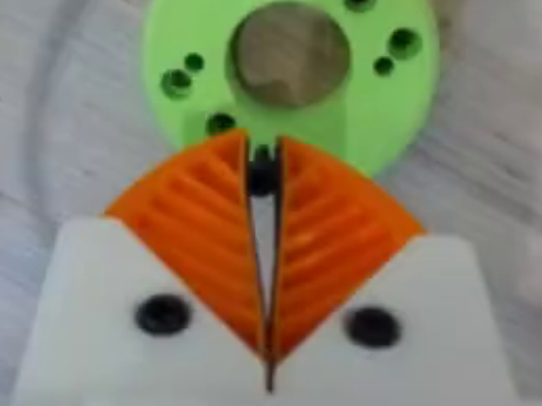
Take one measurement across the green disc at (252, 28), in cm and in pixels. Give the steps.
True size ≈ 8.8 cm
Edges: (149, 13), (439, 55)
Size in pixels = √((439 - 149)² + (55 - 13)²) = 293 px
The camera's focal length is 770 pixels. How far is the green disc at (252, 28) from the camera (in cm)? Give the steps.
Distance from the camera = focal length · true size / size in pixels = 770 · 8.8 / 293 = 23.1 cm
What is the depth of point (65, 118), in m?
0.264
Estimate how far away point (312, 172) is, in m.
0.179
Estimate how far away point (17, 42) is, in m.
0.257
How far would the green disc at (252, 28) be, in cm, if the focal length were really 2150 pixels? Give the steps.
Distance from the camera = focal length · true size / size in pixels = 2150 · 8.8 / 293 = 64.6 cm
